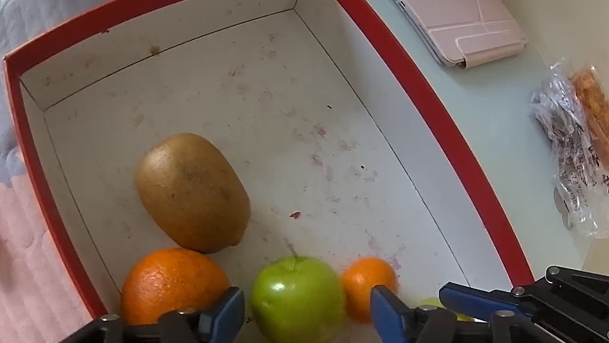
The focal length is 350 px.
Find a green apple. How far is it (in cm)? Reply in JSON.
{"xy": [296, 297], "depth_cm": 15.8}
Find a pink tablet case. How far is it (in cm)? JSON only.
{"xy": [469, 29], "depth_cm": 36.6}
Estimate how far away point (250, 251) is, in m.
0.21
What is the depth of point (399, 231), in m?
0.25
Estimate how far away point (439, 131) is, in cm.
21.3
